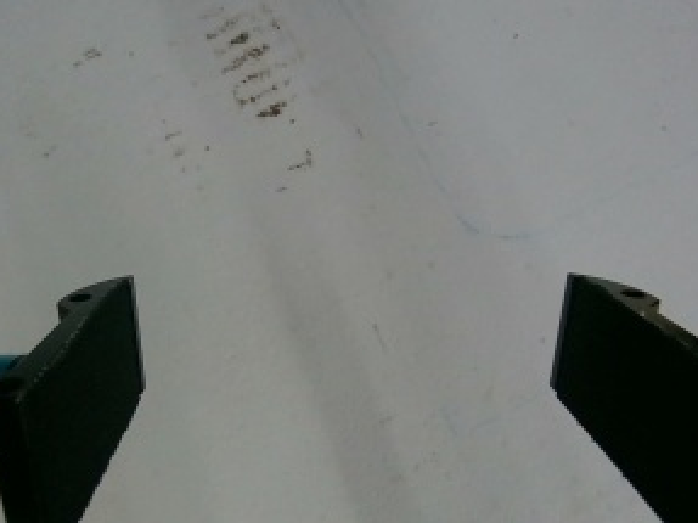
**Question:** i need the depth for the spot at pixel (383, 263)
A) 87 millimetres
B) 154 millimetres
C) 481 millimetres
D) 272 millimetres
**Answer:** D

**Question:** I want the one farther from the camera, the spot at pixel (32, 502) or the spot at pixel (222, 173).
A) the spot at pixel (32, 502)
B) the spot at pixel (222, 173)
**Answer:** B

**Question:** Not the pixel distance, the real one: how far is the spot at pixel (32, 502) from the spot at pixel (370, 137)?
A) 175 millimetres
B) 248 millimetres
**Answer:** B

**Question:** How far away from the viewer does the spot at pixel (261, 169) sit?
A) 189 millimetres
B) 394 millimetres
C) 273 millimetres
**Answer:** C

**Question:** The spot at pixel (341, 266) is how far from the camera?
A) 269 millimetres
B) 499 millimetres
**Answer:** A

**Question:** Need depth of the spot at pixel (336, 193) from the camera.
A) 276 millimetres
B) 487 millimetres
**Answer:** A

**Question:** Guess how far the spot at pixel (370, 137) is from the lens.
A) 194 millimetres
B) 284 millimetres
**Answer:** B

